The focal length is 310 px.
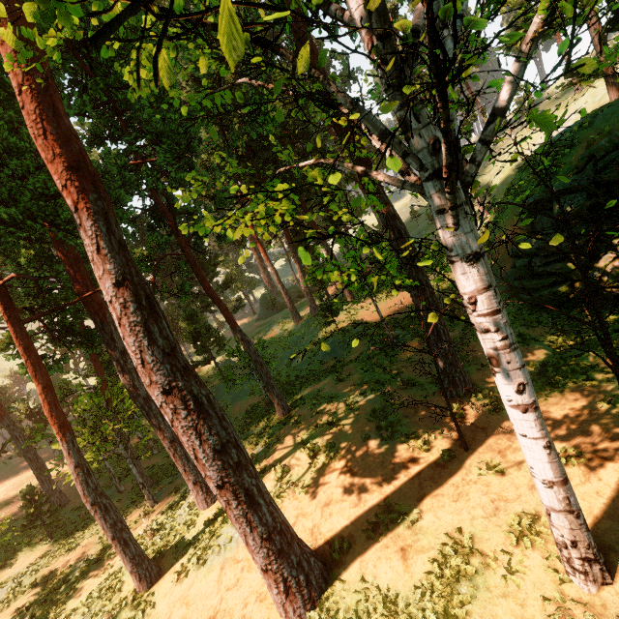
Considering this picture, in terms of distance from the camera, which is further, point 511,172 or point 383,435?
point 511,172

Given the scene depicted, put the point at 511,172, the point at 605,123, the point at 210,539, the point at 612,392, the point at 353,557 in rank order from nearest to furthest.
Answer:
the point at 353,557 < the point at 612,392 < the point at 210,539 < the point at 605,123 < the point at 511,172

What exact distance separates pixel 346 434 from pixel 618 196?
1584 cm

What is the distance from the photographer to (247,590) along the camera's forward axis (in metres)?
8.84

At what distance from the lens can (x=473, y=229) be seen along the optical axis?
5082 mm

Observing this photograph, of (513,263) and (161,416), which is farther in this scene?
(513,263)

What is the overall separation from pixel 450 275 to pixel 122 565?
28.6 meters

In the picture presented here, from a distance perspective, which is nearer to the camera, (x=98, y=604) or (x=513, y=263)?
(x=98, y=604)

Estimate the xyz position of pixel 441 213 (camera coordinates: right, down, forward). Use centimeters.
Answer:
(217, -158, 509)

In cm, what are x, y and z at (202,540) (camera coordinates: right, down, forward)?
(-398, 858, 1152)

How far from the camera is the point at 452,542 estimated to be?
754 cm

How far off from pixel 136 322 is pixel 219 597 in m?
8.63

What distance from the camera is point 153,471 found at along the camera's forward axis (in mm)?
23141

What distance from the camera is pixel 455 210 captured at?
4.70 m

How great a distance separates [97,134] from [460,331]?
22.9m

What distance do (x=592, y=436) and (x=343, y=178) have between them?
37680mm

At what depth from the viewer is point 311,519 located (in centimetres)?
991

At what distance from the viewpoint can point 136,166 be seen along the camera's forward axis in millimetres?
17641

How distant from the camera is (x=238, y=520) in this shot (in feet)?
23.8

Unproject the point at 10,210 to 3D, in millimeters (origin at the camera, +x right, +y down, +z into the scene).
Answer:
(-7560, -2504, 7816)

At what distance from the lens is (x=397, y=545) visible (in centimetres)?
806

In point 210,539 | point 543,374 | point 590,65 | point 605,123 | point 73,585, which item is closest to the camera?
point 590,65

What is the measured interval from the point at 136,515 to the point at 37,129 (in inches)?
772
